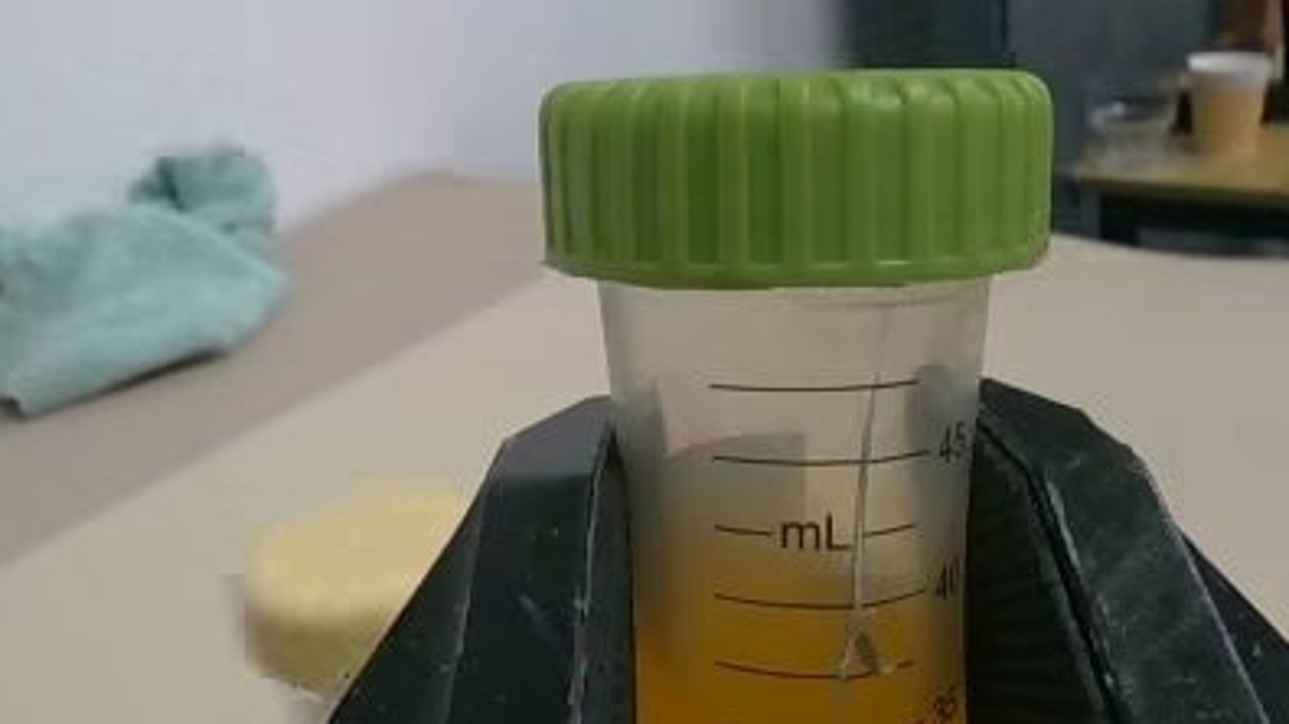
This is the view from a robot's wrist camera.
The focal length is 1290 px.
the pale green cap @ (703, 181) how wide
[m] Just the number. 0.011
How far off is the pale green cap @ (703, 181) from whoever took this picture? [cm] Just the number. 7.1
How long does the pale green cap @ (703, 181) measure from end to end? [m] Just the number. 0.031
